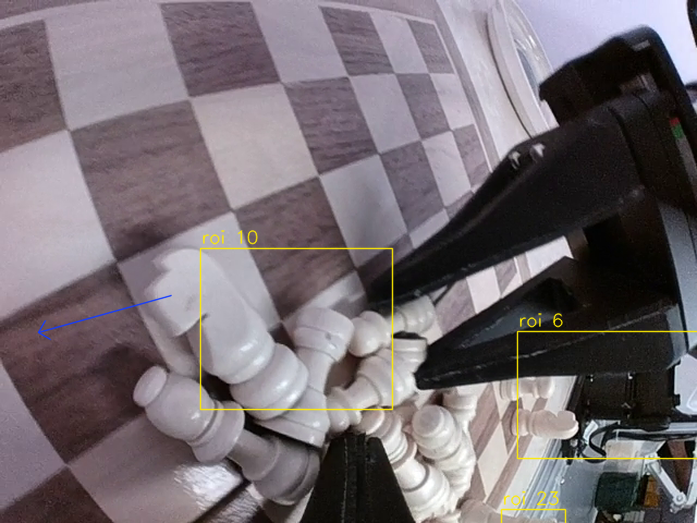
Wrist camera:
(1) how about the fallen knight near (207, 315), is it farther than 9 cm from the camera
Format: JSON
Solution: {"answer": false}
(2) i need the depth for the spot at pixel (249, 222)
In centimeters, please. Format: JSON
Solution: {"answer_cm": 9}
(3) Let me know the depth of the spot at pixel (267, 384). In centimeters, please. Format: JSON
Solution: {"answer_cm": 7}
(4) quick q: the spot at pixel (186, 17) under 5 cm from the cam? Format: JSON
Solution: {"answer": false}
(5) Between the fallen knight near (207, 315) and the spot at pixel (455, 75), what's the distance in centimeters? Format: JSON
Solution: {"answer_cm": 18}
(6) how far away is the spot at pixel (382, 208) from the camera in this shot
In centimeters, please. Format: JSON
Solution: {"answer_cm": 13}
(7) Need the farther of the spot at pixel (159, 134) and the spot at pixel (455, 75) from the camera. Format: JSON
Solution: {"answer": "spot at pixel (455, 75)"}
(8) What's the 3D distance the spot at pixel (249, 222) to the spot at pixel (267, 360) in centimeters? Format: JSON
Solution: {"answer_cm": 3}
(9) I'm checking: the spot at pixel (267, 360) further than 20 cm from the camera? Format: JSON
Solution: {"answer": false}
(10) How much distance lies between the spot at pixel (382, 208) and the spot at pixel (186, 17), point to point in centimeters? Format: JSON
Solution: {"answer_cm": 9}
